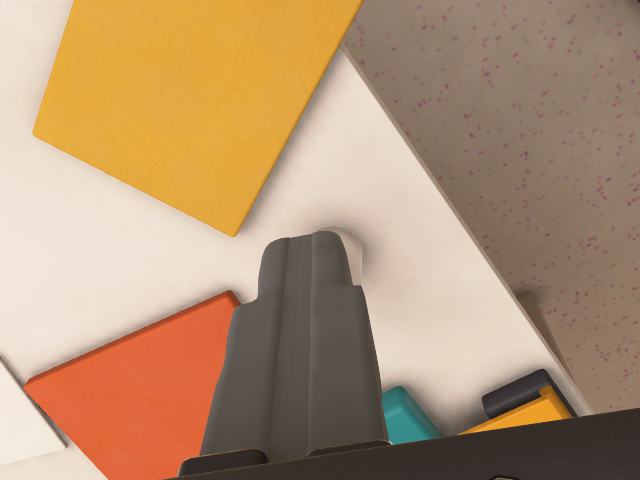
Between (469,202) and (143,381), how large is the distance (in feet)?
3.197

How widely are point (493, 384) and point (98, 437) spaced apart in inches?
21.22

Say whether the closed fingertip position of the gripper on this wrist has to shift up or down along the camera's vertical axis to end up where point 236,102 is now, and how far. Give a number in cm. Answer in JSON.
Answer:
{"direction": "up", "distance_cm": 14.4}

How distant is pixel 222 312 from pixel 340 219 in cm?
18.2

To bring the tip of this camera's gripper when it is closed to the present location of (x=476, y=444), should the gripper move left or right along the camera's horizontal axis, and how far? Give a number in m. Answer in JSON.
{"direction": "right", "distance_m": 0.019}

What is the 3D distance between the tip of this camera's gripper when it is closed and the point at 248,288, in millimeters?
560

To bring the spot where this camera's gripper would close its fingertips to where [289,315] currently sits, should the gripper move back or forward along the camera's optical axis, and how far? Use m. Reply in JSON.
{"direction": "back", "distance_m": 0.037}

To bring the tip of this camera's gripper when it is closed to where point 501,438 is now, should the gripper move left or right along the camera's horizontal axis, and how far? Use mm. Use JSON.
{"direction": "right", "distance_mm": 22}

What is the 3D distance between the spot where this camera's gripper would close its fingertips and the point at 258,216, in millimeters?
513

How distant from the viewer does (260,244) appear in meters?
0.676

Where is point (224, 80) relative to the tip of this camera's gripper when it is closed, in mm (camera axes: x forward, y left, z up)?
(419, 91, 164)

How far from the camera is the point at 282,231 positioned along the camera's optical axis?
2.185ft

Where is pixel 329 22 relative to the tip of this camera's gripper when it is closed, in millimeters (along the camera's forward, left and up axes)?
(388, -12, 209)

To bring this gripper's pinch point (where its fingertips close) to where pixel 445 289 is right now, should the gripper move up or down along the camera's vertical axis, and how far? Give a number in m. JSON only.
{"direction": "down", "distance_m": 0.051}

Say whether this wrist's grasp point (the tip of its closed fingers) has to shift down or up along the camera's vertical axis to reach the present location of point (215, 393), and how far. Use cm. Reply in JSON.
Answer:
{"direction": "down", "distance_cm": 1.9}

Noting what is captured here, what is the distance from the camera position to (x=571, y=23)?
126.2 cm

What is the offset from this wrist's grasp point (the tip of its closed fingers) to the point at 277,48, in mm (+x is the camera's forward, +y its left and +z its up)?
(401, 38, 190)

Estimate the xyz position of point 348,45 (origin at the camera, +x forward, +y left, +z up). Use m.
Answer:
(1.316, -0.064, 0.440)

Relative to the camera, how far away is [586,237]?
1485 mm

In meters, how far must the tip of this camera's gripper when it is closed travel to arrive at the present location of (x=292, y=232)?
0.514
